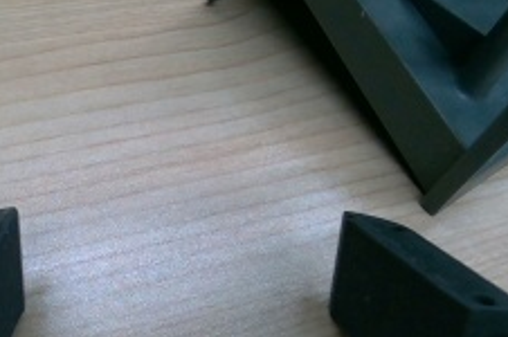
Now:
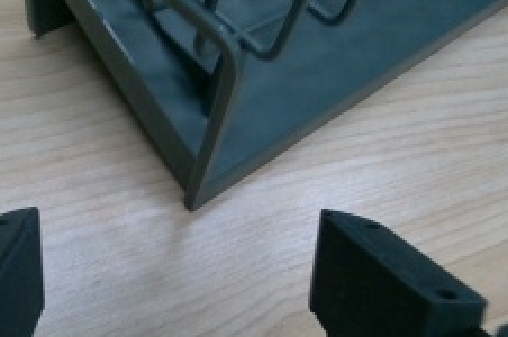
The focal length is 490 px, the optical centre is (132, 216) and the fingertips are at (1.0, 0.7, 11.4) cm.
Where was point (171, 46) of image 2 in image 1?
out of view
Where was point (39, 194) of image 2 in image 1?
[237, 188]
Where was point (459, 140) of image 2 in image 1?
out of view
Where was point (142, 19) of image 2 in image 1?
out of view
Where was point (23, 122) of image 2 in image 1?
[206, 101]
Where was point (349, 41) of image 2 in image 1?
out of view
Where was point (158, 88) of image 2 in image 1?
[404, 52]
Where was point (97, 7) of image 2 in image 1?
out of view
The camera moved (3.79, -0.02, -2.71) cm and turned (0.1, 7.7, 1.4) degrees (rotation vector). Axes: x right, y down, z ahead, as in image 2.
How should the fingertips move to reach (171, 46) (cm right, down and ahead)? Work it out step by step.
Match in image 1: out of view, so can't triangulate
Depth: about 14.6 cm
Right of the camera = (x - centre x) * depth / focal length = (171 - 132) * 14.6 / 490 = 1.2 cm
Down from the camera = (y - centre y) * depth / focal length = (46 - 216) * 14.6 / 490 = -5.1 cm
From the fingertips = (right, down, depth) - fingertips = (1.2, -5.1, 14.6) - (1.0, 0.7, 11.4) = (0.2, -5.8, 3.2) cm
Would closing now pinch that exact spot? no
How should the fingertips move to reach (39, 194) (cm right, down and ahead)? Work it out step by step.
Match in image 1: (237, 188)
Lens distortion: small
With the camera's turn undone = (237, 188) rotated by (-0.1, -7.7, -1.4) degrees = (169, 188)
Parallax in x = 169 - 39 = 130 px
Pixels from centre = 169 - 132 = 37 px
Depth = (focal length * move right - pixels from centre * move ahead) / parallax = (490 * 3.79 - 37 * (-2.71)) / 130 = (1857.1 - (-100.27)) / 130 = 1957.37 / 130 = 15.1 cm
Right of the camera = (x - centre x) * depth / focal length = (39 - 132) * 15.1 / 490 = -2.9 cm
Down from the camera = (y - centre y) * depth / focal length = (194 - 216) * 15.1 / 490 = -0.7 cm
From the fingertips = (right, down, depth) - fingertips = (-2.9, -0.7, 15.1) - (1.0, 0.7, 11.4) = (-3.9, -1.4, 3.7) cm
Would closing now pinch that exact spot? no
